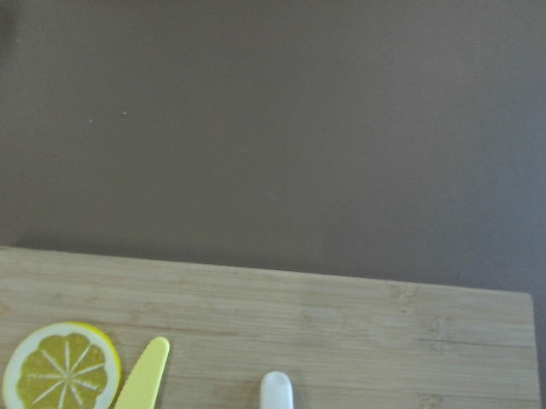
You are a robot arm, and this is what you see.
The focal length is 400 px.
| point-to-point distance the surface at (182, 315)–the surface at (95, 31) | 21 cm |
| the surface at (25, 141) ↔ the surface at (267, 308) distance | 19 cm |
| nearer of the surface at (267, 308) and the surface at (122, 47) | The surface at (267, 308) |
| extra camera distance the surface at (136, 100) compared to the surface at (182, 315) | 4 cm |
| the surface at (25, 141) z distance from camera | 25 cm |
